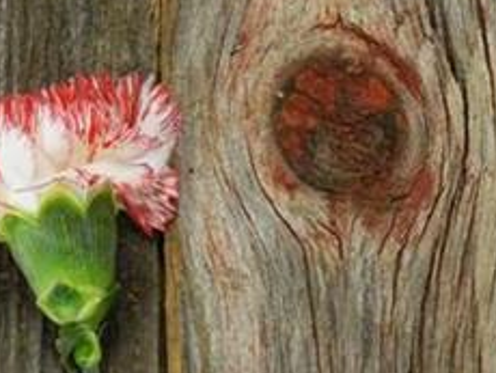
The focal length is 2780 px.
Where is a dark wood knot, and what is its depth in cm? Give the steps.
Position in the image: (350, 121)
Opposite edges: (305, 57), (402, 197)
Span in pixels = sqrt((402 - 305)^2 + (197 - 57)^2) = 170 px
Actual span ≈ 3.4 cm
Distance = focal length * actual span / span in pixels = 2780 * 3.4 / 170 = 55.6 cm
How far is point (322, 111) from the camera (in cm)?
55.1
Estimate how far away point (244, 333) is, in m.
0.549
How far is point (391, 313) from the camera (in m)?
0.550
